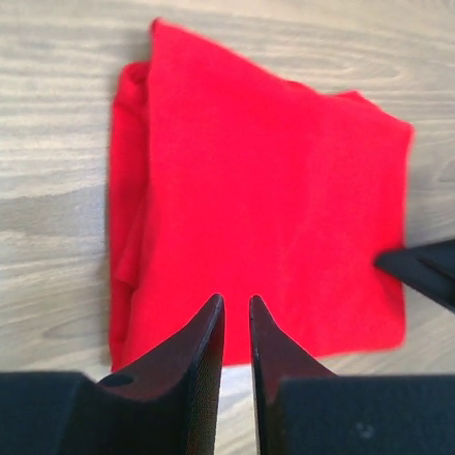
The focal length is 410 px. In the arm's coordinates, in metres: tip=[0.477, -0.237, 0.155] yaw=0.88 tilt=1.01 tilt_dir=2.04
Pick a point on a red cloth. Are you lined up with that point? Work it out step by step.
Red cloth: pixel (256, 185)
Where the gripper would land, going straight down: (146, 287)
Offset right in the picture ≈ 0.082 m
Offset up in the picture ≈ 0.068 m
Picture right, in the arm's axes = (cos(yaw), sin(yaw)) = (cos(0.88), sin(0.88)) = (0.637, 0.771)
Picture up, in the arm's axes = (-sin(yaw), cos(yaw)) = (-0.771, 0.637)
Move = offset right × picture right + offset up × picture up = 0.082 × (0.637, 0.771) + 0.068 × (-0.771, 0.637) = (0.000, 0.107) m
New position = tip + move = (0.477, -0.237) + (0.000, 0.107) = (0.477, -0.130) m
Length of the move = √(0.000² + 0.107²) = 0.107 m
Lined up (within 0.02 m)? 0.107 ≥ 0.02, so no
